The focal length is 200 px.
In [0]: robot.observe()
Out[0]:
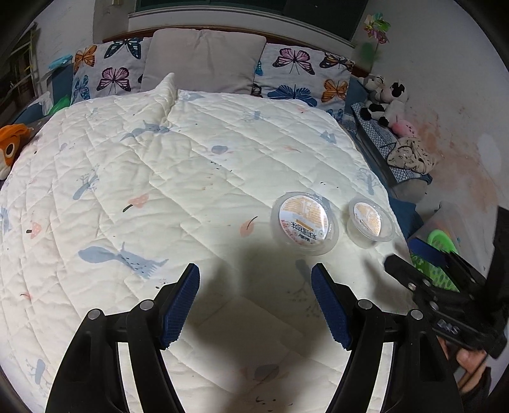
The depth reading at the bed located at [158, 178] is 0.210 m.
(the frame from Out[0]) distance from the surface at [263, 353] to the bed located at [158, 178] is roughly 0.215 m
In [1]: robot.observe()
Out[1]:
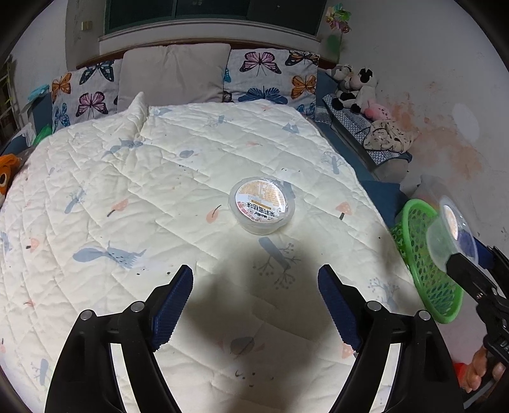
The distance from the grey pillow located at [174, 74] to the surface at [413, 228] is 1.136 m.
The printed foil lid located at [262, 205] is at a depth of 0.206 m.
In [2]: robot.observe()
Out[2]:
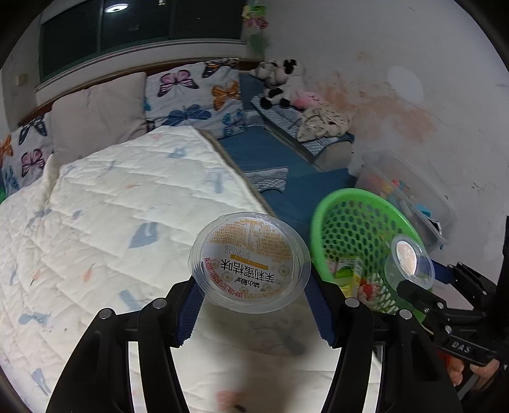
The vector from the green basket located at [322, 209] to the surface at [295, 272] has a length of 0.187 m.
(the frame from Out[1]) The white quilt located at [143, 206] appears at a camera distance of 0.212 m.
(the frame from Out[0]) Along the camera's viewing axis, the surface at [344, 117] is 1.068 m out.
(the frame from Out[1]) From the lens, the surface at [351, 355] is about 0.145 m away.
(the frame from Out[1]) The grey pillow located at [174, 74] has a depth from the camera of 0.723 m.
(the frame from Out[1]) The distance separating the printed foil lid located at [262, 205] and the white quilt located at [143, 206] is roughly 0.143 m.
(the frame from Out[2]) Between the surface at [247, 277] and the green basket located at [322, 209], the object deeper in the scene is the green basket located at [322, 209].
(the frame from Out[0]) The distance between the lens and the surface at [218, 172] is 0.235 m.
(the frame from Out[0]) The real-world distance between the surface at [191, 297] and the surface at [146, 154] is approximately 0.208 m.
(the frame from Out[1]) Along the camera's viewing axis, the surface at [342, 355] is 0.146 m out.
